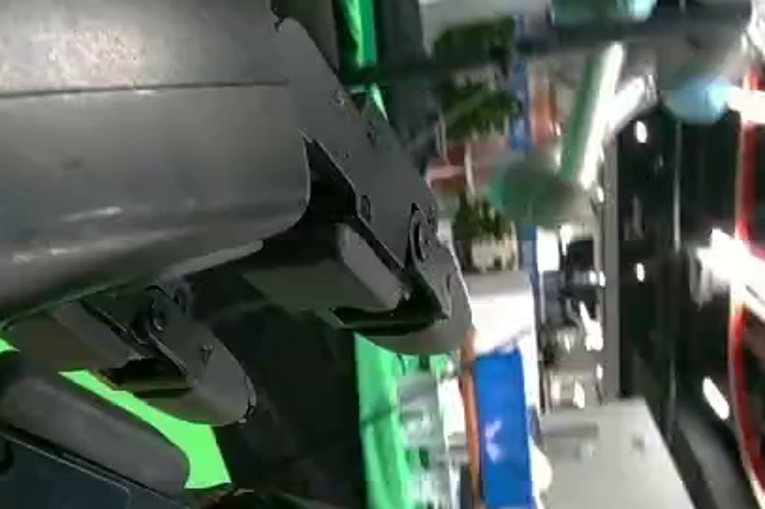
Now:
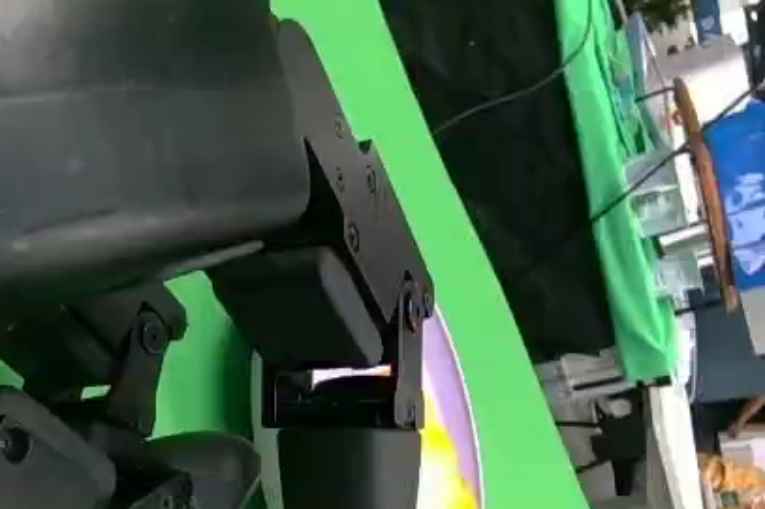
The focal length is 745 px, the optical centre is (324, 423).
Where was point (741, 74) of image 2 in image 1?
[530, 308]
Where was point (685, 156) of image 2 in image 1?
[454, 382]
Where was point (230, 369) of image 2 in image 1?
out of view
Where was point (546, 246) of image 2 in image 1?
[316, 439]
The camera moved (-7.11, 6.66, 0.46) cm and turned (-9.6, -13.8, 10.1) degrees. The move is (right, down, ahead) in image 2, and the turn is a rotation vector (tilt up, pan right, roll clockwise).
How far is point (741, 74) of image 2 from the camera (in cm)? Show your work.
Match in image 1: (530, 308)
Lens distortion: too large to triangulate
Depth ≈ 184.9 cm
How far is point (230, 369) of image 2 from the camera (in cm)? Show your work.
Match in image 1: out of view, so can't triangulate
Depth ≈ 25.7 cm
